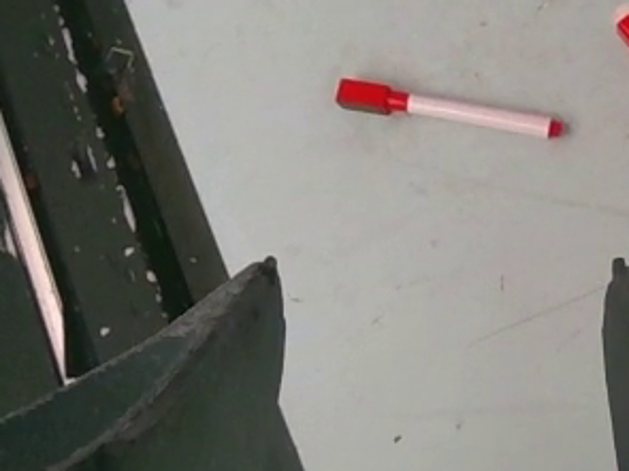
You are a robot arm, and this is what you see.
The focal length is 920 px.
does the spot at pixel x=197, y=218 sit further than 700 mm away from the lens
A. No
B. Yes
A. No

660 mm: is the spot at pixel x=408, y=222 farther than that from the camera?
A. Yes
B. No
B. No

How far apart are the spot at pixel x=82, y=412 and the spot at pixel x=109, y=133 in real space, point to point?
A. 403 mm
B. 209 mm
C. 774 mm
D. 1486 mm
A. 403 mm

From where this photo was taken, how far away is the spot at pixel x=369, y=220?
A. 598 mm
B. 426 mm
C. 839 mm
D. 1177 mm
B. 426 mm

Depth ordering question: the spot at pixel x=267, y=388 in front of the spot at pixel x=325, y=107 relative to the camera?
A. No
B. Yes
B. Yes

